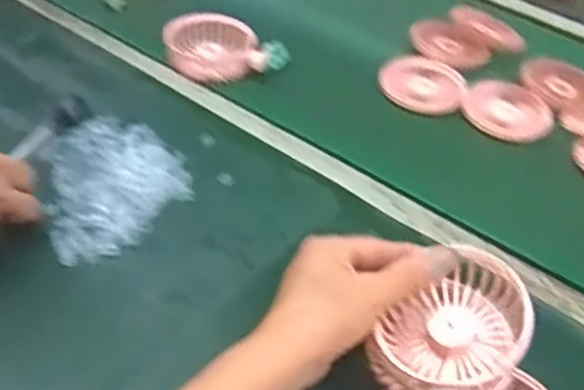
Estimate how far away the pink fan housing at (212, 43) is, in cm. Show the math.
Edges: (166, 51), (262, 52)
Actual size ≈ 10.1 cm
Size in pixels = √((262 − 166)² + (52 − 51)²) = 96 px
Focal length ≈ 690 px
Depth = focal length × actual size ÷ size in pixels = 690 × 10.1 ÷ 96 = 72.6 cm
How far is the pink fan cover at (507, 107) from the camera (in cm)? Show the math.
Edges: (467, 90), (550, 131)
Actual size ≈ 9.6 cm
Size in pixels = √((550 − 467)² + (131 − 90)²) = 93 px
Depth = focal length × actual size ÷ size in pixels = 690 × 9.6 ÷ 93 = 71.2 cm
